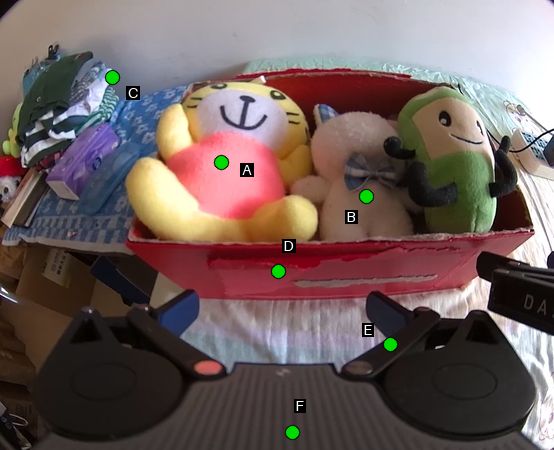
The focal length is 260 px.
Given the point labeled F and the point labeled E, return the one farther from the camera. point labeled E
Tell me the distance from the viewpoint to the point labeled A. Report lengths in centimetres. 16.7
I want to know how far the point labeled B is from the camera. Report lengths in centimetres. 17.2
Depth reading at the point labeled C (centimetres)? 45.8
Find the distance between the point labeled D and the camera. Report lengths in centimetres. 17.0
